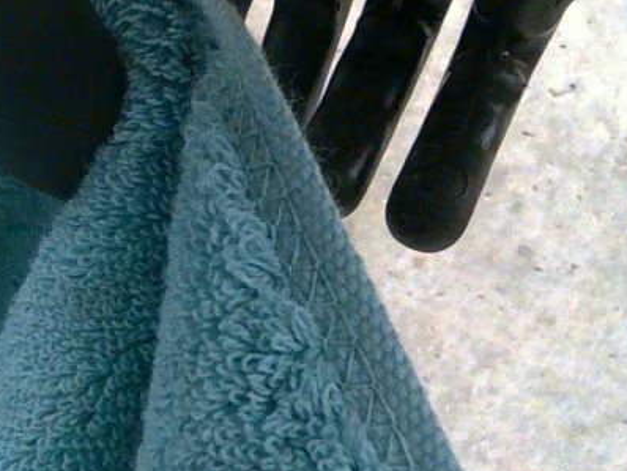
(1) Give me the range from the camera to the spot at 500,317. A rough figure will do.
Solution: About 66 centimetres from the camera.
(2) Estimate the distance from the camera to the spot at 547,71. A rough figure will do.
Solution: That's 66 centimetres.
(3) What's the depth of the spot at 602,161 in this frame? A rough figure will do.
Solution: About 64 centimetres from the camera.
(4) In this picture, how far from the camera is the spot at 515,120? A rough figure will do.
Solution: Estimated at 67 centimetres.
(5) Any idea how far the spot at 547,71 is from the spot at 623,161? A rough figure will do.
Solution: Close to 12 centimetres.
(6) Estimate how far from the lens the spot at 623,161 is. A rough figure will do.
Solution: Roughly 64 centimetres.
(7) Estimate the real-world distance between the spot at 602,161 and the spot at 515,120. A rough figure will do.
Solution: I get 9 centimetres.
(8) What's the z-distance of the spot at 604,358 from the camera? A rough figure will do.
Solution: Maybe 63 centimetres.
